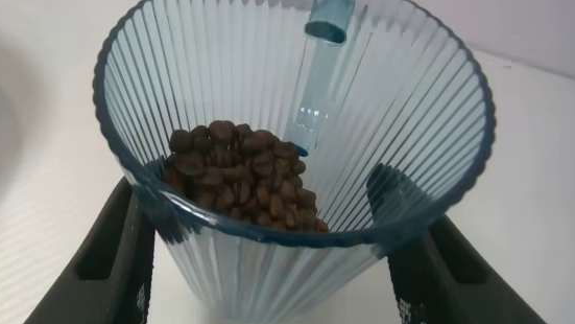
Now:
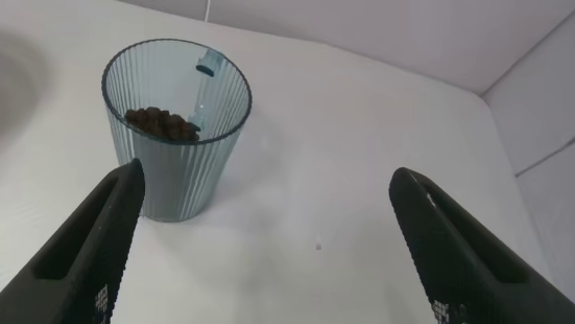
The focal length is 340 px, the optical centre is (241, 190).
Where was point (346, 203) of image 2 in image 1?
hidden
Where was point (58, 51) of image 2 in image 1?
[51, 57]
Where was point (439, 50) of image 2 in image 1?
[560, 34]
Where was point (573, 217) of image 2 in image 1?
out of view
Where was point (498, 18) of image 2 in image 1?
out of view
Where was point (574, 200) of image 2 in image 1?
out of view
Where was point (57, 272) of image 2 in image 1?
on the gripper
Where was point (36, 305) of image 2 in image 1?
on the gripper
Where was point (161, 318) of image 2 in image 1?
out of view
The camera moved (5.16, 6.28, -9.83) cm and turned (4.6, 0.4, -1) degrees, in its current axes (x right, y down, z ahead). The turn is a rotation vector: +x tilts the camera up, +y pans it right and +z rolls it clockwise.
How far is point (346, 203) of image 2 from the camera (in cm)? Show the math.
Match in image 1: hidden, so can't triangulate
Estimated depth ≈ 31.8 cm
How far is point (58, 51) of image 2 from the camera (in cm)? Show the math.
Match in image 1: (51, 57)
Lens distortion: small
Corrected for the turn = (51, 57) rotated by (-4.6, -0.4, 1) degrees = (55, 84)
Shift in y = 84 − 51 = 33 px
Pixels from centre = 84 − 190 = -106 px
Depth = (focal length × move down − pixels from centre × move ahead) / shift = (340 × 6.28 − (-106) × (-9.83)) / 33 = (2135.2 − 1041.98) / 33 = 1093.22 / 33 = 33.1 cm
